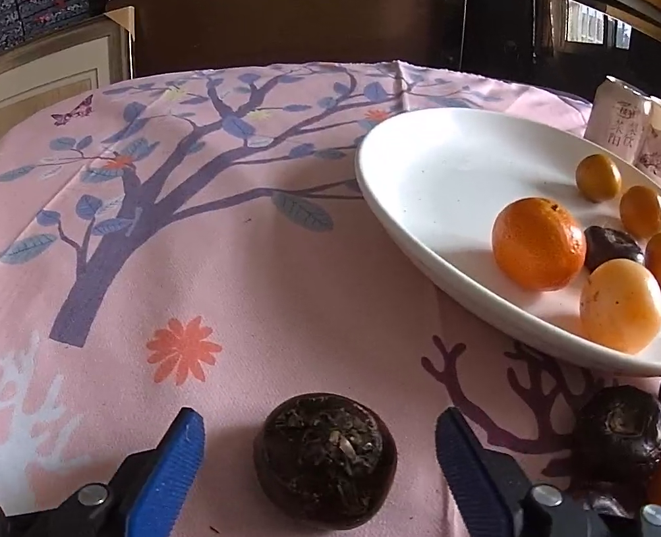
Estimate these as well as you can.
distance from camera to the surface at (527,450)? Round it.

About 13 cm.

Is the surface at (266,99) or the surface at (464,439) the nearer one?

It's the surface at (464,439).

Not the pixel distance, the real one: how far is the surface at (223,508) from the surface at (527,450)? Round it.

Just about 11 cm.

Work out how much farther the surface at (148,310) lies from the camera than the surface at (223,508) does. Round it.

The surface at (148,310) sits 6 cm further back.

